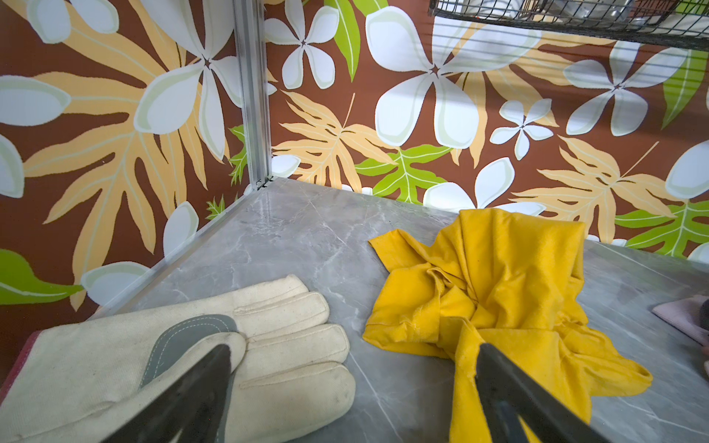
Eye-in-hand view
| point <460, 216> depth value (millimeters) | 302 |
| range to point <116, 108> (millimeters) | 262 |
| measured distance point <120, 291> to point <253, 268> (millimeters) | 165 |
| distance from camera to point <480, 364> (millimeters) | 91 |
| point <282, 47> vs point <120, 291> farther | point <282, 47> |
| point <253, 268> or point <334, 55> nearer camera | point <253, 268> |
